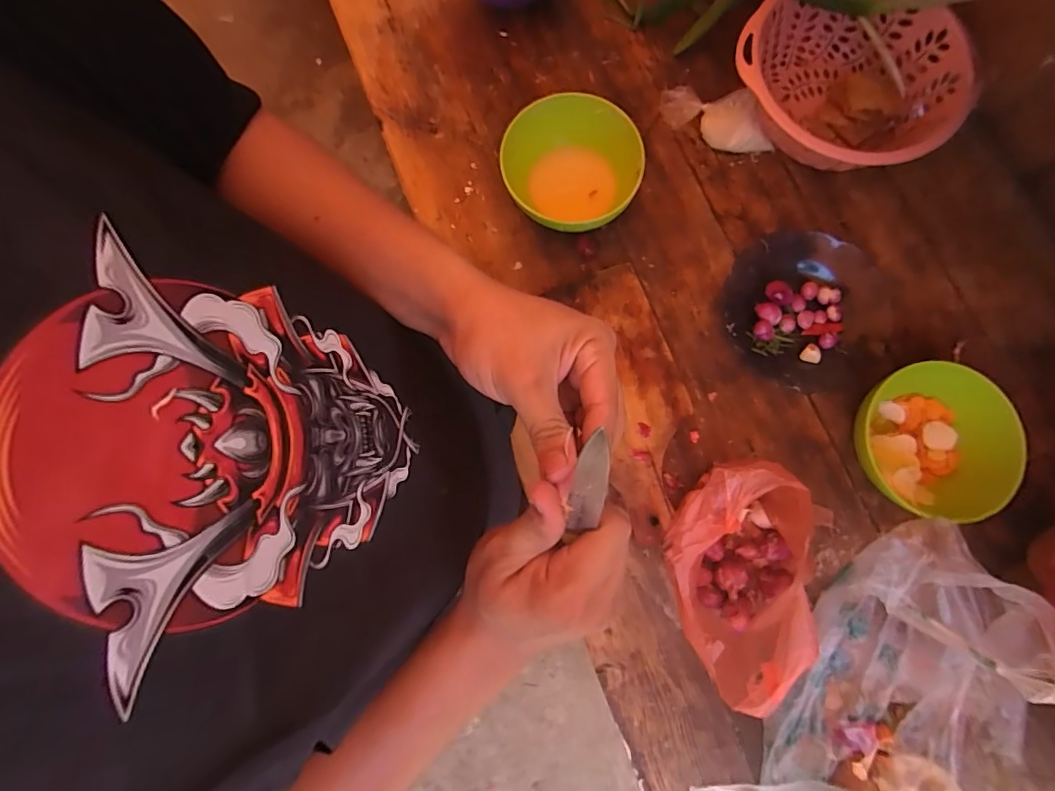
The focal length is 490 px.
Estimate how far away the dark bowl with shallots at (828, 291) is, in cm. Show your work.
Endpoints: (719, 313), (891, 313)
Actual size: about 19.2 cm
Apparent size = 891 - 719 = 172 px
Distance from the camera = focal length * actual size / apparent size = 490 * 19.2 / 172 = 54.7 cm
